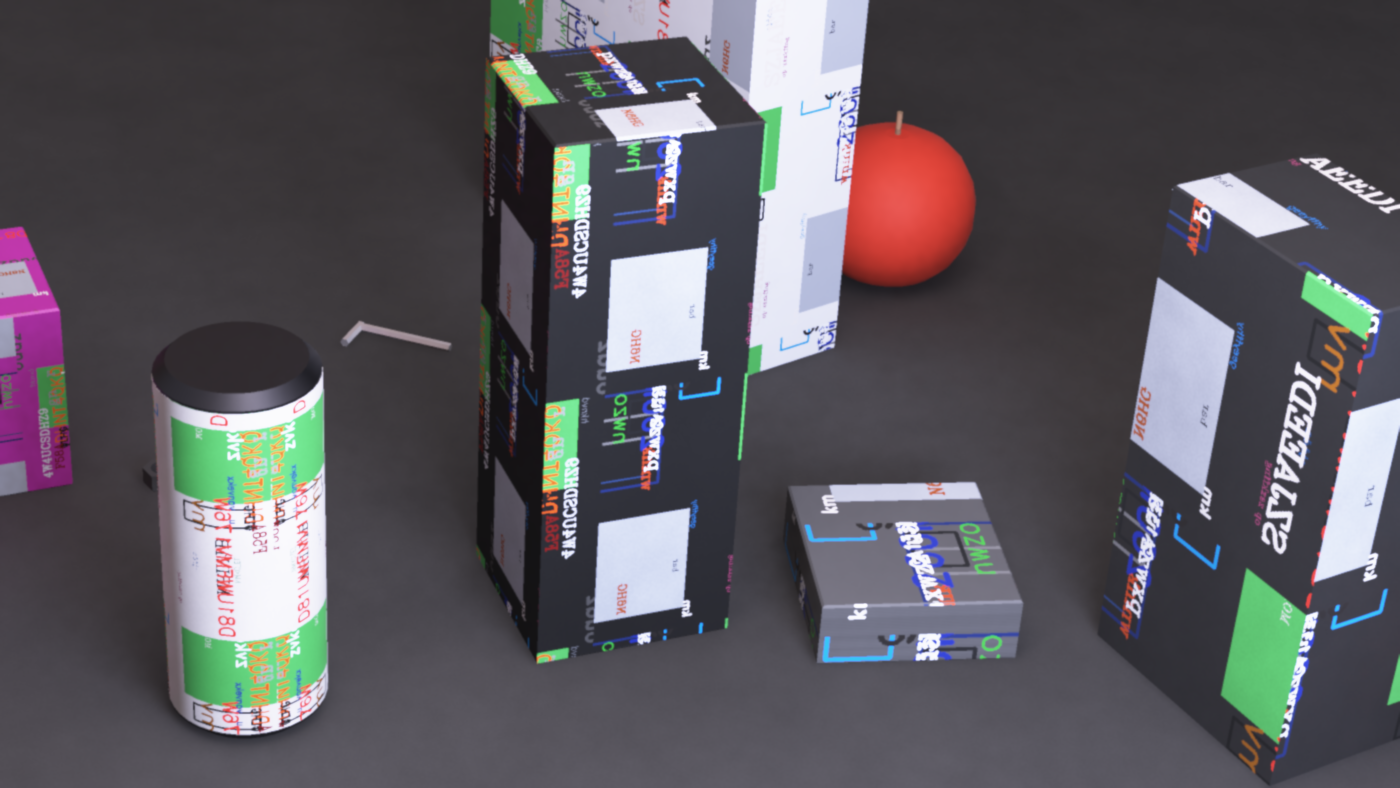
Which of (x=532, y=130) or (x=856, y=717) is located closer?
(x=532, y=130)

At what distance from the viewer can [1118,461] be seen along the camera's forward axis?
1.062 meters

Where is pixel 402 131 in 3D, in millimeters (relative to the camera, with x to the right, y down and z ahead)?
(-144, -127, 1282)

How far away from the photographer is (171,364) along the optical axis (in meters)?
0.823

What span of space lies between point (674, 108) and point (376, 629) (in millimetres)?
222

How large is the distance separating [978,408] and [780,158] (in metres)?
0.135

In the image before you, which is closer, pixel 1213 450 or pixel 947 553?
pixel 1213 450

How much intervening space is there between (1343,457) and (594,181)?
0.249 meters

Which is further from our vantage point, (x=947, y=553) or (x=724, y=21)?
(x=724, y=21)

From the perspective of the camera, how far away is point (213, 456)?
2.681 feet

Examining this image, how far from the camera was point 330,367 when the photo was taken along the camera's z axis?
1088 millimetres

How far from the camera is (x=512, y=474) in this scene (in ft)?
3.010

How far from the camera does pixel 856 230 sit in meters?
1.138

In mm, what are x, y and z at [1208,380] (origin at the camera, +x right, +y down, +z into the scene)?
(167, -4, 870)

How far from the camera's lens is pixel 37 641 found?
0.918 m

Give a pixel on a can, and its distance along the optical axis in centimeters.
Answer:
[242, 526], 83.1 centimeters

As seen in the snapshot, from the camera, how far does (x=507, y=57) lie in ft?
2.871

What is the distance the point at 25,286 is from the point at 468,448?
7.15 inches
